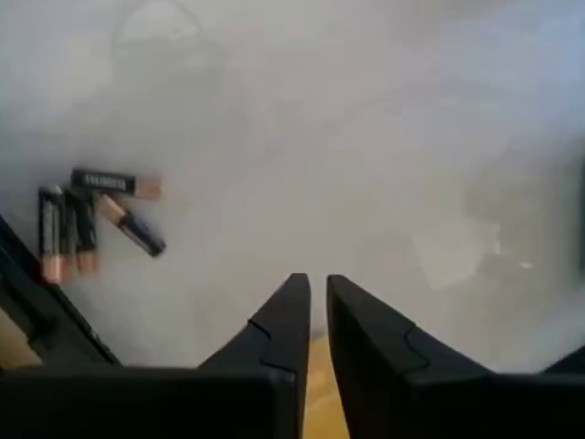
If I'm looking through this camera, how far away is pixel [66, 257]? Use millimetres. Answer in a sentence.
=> Pixel [66, 257] lies at roughly 198 mm from the camera.
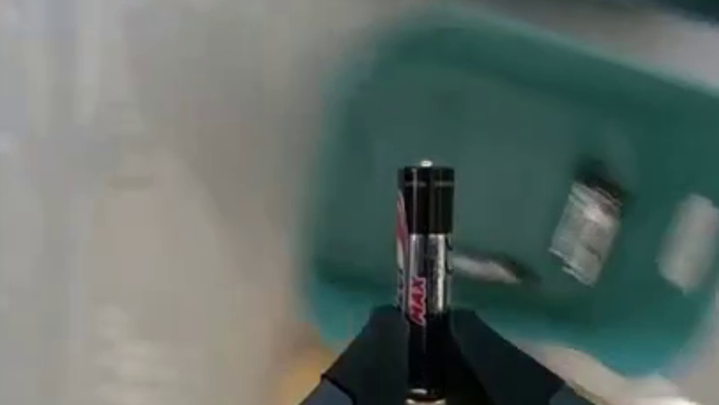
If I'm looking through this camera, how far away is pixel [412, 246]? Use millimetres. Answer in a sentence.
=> Pixel [412, 246] lies at roughly 95 mm from the camera.
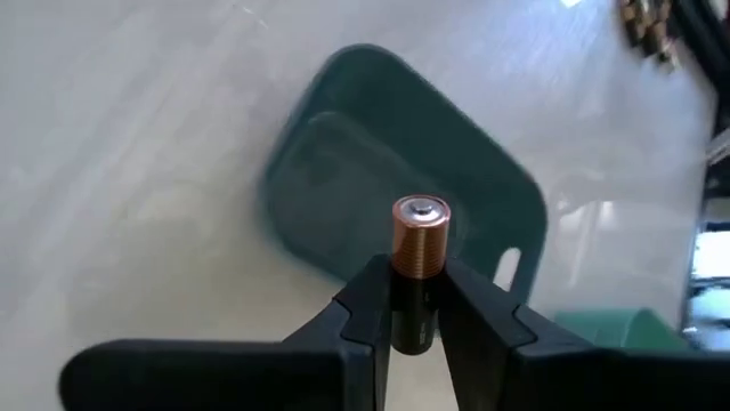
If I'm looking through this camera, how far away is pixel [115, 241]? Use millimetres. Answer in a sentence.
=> Pixel [115, 241] lies at roughly 165 mm from the camera.
